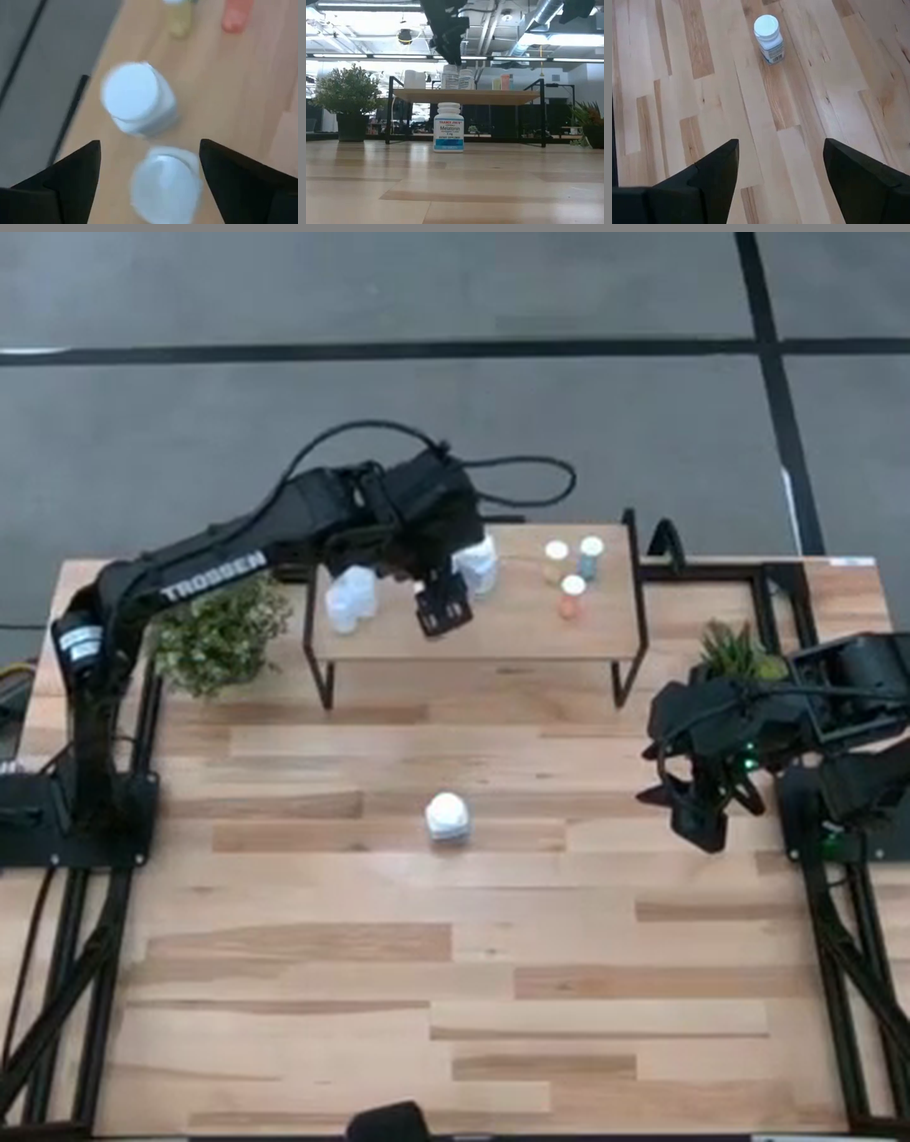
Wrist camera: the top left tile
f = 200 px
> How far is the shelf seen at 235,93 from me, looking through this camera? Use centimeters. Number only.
32.5
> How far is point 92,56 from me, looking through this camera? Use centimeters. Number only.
116.7
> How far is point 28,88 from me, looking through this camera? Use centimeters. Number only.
121.7
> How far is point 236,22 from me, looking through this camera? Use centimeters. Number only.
34.5
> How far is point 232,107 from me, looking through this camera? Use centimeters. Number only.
32.1
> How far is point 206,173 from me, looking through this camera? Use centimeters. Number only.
10.2
